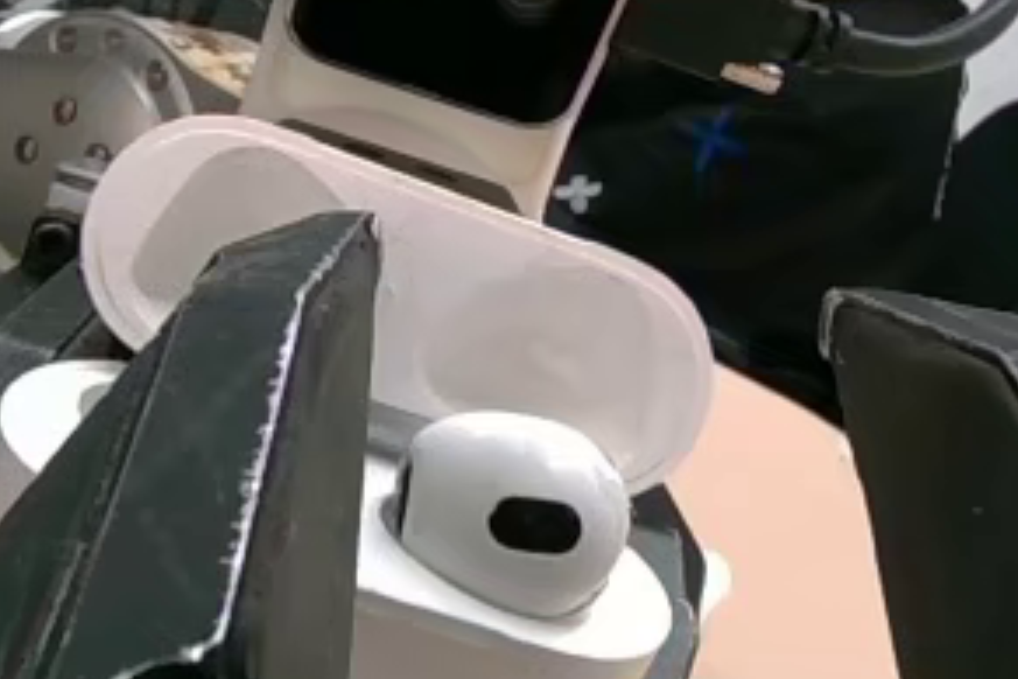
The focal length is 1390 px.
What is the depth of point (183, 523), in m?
0.061
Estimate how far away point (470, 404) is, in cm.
11.3
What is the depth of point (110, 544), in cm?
6.1
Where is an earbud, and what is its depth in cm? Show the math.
Pixel: (512, 509)
Edges: (407, 453), (616, 558)
Span in the image = sqrt((616 - 407)**2 + (558 - 453)**2) = 234 px
Physical span ~ 1.8 cm
Depth = focal length * physical span / span in the image = 1390 * 1.8 / 234 = 10.7 cm
